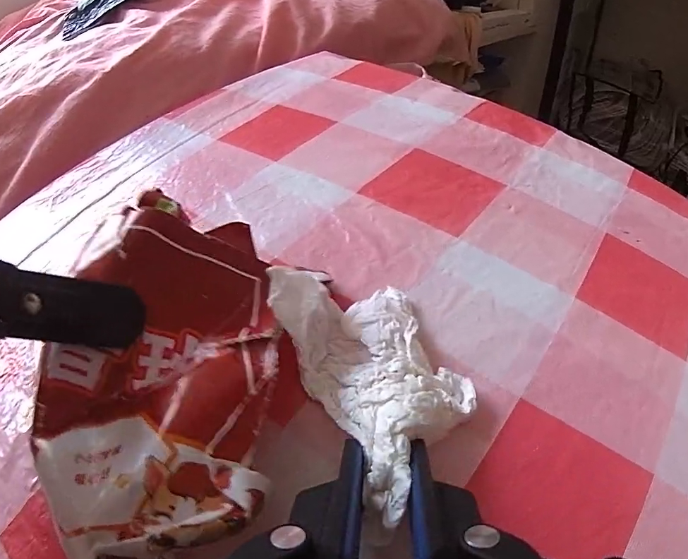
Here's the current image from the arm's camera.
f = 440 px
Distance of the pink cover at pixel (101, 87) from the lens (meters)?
About 0.289 m from the camera.
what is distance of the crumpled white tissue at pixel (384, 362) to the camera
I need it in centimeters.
Roughly 13.4 cm from the viewpoint.
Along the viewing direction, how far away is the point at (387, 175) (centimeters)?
22.0 cm, roughly.
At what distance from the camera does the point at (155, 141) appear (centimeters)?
I'd estimate 27.0 cm.
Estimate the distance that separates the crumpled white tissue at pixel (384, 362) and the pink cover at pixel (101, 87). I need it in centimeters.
About 32.2 cm, straight-line.
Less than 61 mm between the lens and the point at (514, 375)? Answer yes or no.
no
